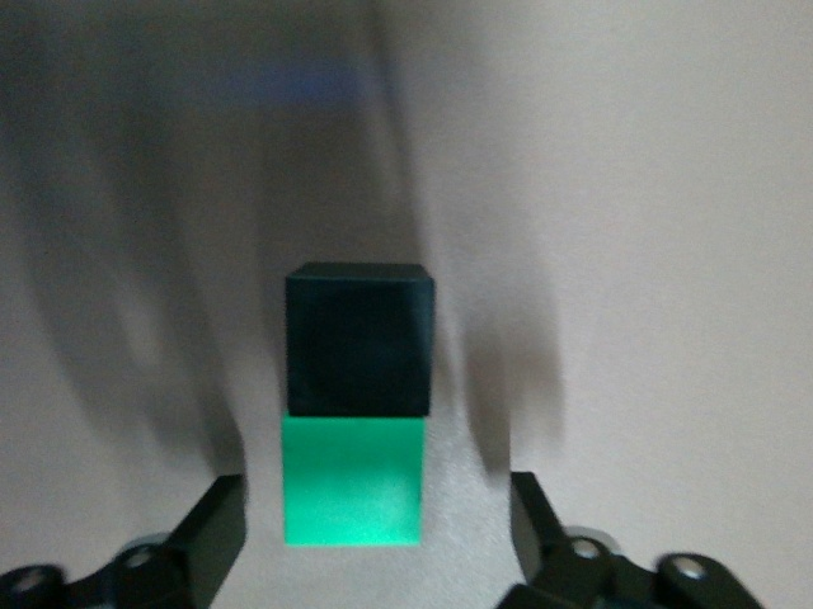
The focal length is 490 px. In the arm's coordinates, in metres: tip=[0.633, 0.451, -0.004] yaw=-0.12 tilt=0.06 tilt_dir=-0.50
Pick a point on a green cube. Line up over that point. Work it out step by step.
Green cube: at (352, 482)
Spot straight below the gripper: (377, 485)
Gap right in the picture ≈ -0.005 m
Gap up in the picture ≈ 0.019 m
Picture right, in the arm's axes = (cos(yaw), sin(yaw)) = (cos(-0.12), sin(-0.12)) = (0.993, -0.120)
Picture up, in the arm's axes = (-sin(yaw), cos(yaw)) = (0.120, 0.993)
Move = gap right · picture right + gap up · picture up = -0.005 · (0.993, -0.120) + 0.019 · (0.120, 0.993) = (-0.003, 0.019) m
Target = tip + move = (0.633, 0.451) + (-0.003, 0.019) = (0.630, 0.470) m
Length of the move = √((-0.003)² + 0.019²) = 0.019 m
Lined up before the move (within 0.02 m)? 0.019 < 0.02, so yes
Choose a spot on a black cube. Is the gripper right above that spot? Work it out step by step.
Black cube: at (360, 336)
Spot straight below the gripper: (377, 485)
Gap right in the picture ≈ -0.002 m
Gap up in the picture ≈ 0.058 m
Picture right, in the arm's axes = (cos(yaw), sin(yaw)) = (cos(-0.12), sin(-0.12)) = (0.993, -0.120)
Picture up, in the arm's axes = (-sin(yaw), cos(yaw)) = (0.120, 0.993)
Move = gap right · picture right + gap up · picture up = -0.002 · (0.993, -0.120) + 0.058 · (0.120, 0.993) = (0.005, 0.058) m
Target = tip + move = (0.633, 0.451) + (0.005, 0.058) = (0.638, 0.509) m
Length of the move = √(0.005² + 0.058²) = 0.058 m
Lined up (within 0.02 m)? 0.058 ≥ 0.02, so no
